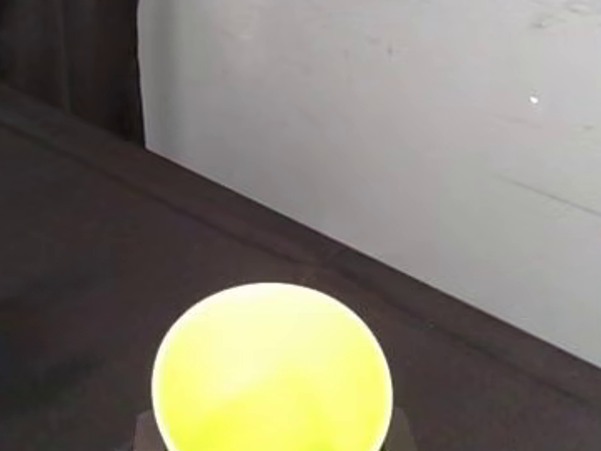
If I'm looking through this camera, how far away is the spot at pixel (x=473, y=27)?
It's 64.7 cm away.
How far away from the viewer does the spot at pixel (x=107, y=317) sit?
Maybe 41.9 cm.
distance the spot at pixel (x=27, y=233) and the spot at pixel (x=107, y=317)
Straight line: 11.5 cm.
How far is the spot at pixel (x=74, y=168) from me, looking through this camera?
The depth is 56.0 cm.
